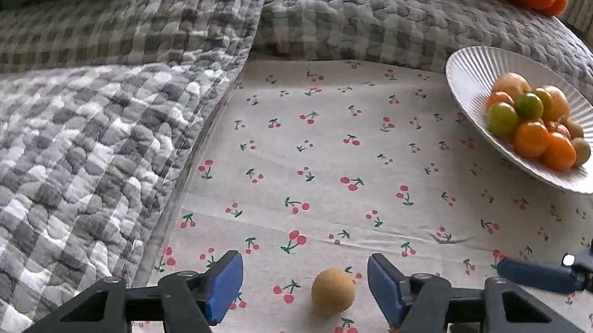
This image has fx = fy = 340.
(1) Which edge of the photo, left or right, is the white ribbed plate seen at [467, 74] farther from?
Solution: left
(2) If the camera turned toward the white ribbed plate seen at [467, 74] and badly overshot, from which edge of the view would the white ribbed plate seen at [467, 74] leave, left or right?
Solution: left
